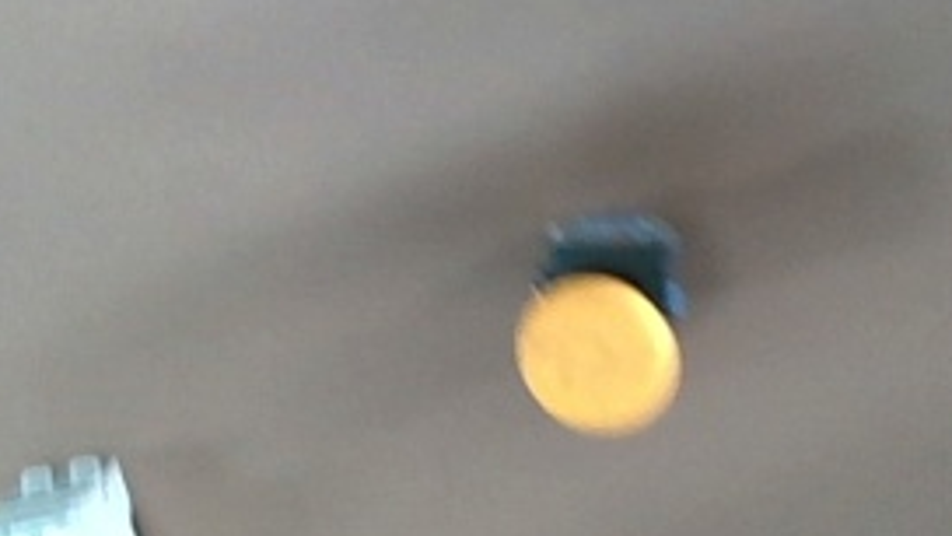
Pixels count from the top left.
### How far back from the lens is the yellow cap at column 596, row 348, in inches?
Depth: 13.2 inches.

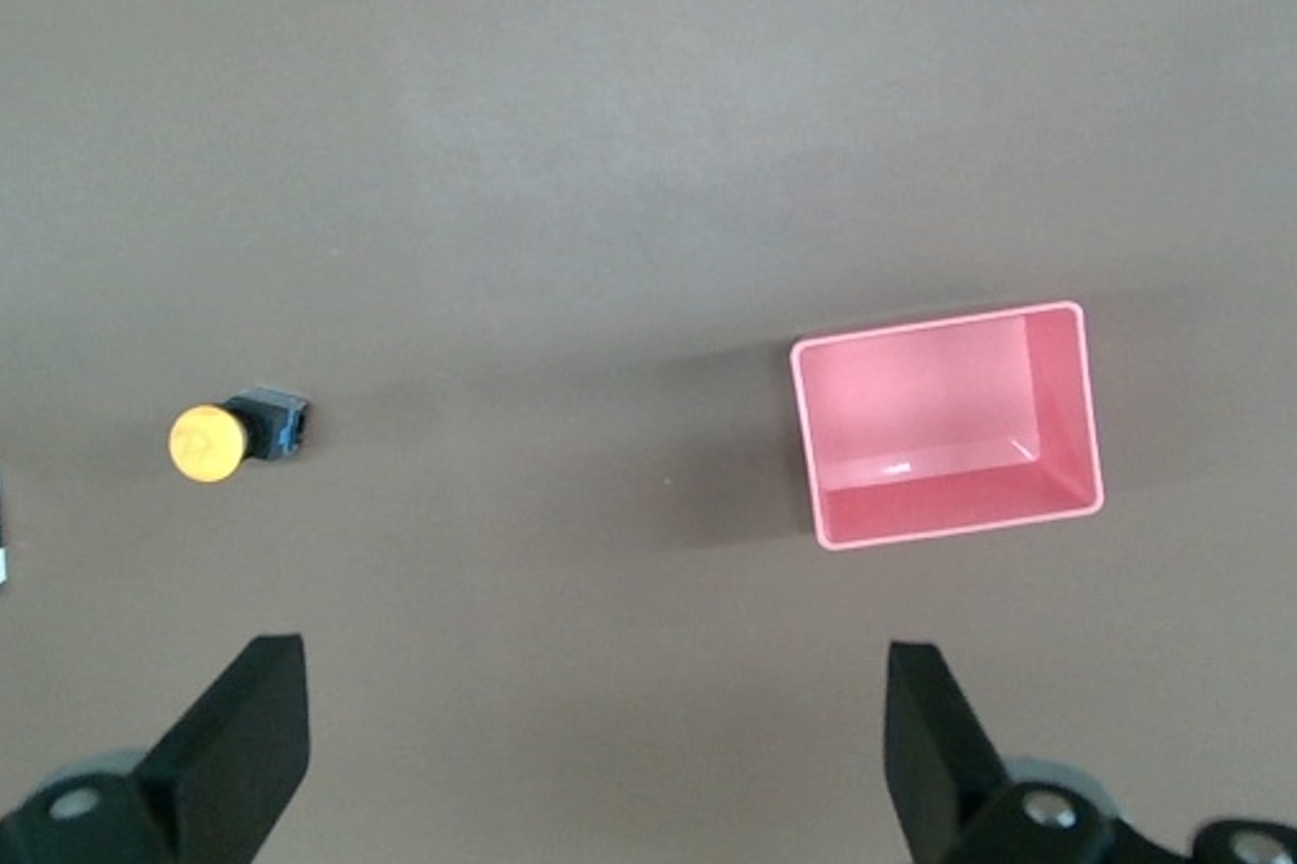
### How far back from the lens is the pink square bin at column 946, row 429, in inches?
Depth: 21.9 inches.

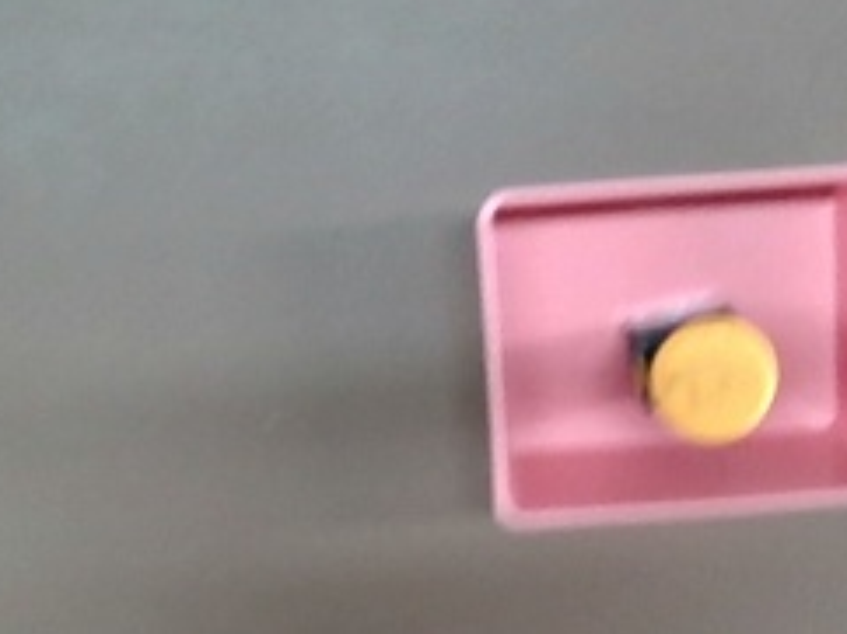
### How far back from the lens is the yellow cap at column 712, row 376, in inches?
Depth: 16.7 inches.

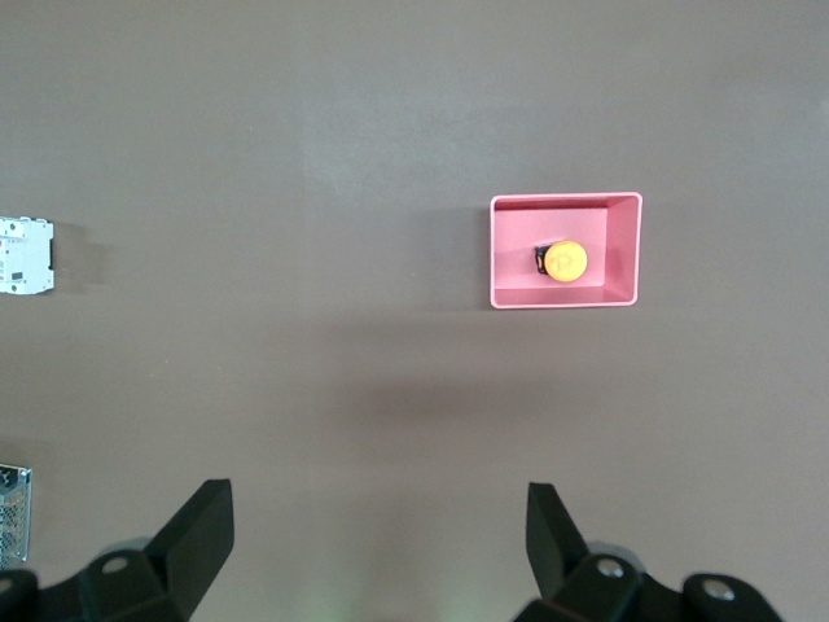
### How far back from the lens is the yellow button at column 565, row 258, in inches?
Depth: 18.5 inches.

